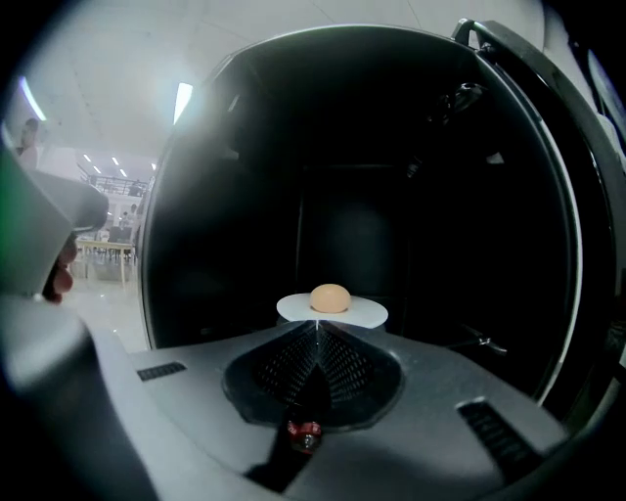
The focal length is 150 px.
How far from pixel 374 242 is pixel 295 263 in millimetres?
187

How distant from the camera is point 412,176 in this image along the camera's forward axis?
9.38 inches

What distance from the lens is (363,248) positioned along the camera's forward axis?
0.322 m

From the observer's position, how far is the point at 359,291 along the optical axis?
316 millimetres

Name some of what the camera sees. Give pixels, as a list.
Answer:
- white plate (363,312)
- fridge (245,197)

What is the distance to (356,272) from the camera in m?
0.321

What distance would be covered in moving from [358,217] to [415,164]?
6.29 inches

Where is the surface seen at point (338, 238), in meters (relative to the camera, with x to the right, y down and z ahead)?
(0.051, -0.025, 0.334)

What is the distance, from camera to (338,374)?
7.9 centimetres

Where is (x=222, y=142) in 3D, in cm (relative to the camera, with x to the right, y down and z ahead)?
(-10.7, -12.2, 13.0)

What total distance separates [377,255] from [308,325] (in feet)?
0.869

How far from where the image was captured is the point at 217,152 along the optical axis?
12.9 centimetres

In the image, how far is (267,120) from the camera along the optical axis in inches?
7.37

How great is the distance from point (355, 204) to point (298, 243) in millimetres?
163

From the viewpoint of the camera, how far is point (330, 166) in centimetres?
34.8
